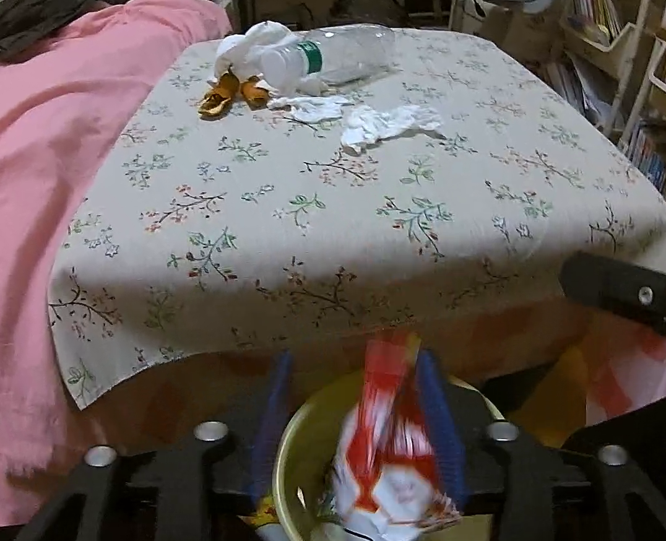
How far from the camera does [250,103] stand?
0.350 metres

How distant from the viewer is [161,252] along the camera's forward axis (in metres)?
0.210

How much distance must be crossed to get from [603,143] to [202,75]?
468 millimetres

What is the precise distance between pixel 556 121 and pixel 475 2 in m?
0.844

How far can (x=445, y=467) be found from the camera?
7.7 cm

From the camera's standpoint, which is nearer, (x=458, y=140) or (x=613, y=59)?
(x=458, y=140)

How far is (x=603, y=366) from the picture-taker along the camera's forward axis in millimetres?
346

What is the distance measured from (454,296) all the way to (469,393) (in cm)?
15.6

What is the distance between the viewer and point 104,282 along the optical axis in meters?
0.207

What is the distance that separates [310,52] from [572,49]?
0.996 meters

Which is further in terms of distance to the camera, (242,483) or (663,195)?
(663,195)

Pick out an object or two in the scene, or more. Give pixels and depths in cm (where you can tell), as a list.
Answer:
- round pale-yellow plastic bin (293,486)
- red-and-white crinkled snack bag (392,467)
- green label (313,56): 32.3 cm

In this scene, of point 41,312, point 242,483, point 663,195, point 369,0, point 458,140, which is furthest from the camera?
point 369,0

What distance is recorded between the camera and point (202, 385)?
0.349m

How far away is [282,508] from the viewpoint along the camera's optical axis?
260 millimetres

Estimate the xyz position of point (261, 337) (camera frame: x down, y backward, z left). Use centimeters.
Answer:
(4.5, -25.1, 4.8)

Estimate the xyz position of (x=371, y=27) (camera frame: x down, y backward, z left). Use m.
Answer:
(-0.267, -0.357, -0.039)

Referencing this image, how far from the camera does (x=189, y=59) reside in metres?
0.460
